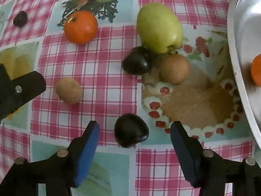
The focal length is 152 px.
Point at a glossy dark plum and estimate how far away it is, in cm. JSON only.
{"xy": [130, 129], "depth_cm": 11.5}
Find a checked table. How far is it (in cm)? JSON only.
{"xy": [94, 68], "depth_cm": 15.0}
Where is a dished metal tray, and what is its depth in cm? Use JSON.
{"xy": [240, 73], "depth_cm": 9.9}
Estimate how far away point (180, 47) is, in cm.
14.4
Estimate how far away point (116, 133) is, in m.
0.12
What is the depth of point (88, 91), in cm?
14.5
